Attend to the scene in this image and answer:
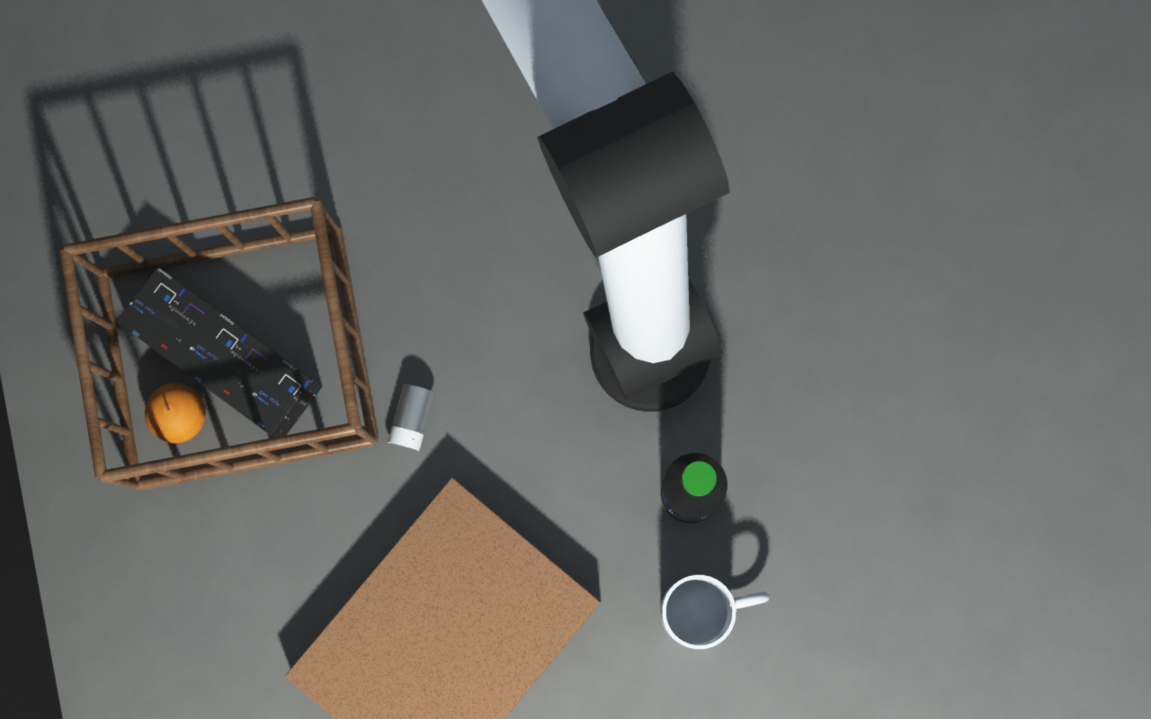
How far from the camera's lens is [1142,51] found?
2.007 m

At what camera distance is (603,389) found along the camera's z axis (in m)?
1.970

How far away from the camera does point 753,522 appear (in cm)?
195.5

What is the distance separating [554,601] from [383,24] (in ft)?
2.046

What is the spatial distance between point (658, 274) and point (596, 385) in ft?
1.612

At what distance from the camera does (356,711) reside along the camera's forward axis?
1.894 metres

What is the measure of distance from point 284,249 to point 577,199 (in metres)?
0.775

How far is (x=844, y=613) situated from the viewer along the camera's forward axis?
76.45 inches

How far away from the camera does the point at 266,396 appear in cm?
191.7

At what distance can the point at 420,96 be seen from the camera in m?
2.019

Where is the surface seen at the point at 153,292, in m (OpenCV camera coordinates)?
(-0.418, -0.066, 1.932)

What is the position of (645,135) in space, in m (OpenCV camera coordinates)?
(0.046, -0.148, 1.290)

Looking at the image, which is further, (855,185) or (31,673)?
(855,185)

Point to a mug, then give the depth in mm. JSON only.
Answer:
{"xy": [702, 610], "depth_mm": 1942}

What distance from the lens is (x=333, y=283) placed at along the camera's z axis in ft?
6.065

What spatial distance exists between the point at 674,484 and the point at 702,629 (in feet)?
0.695
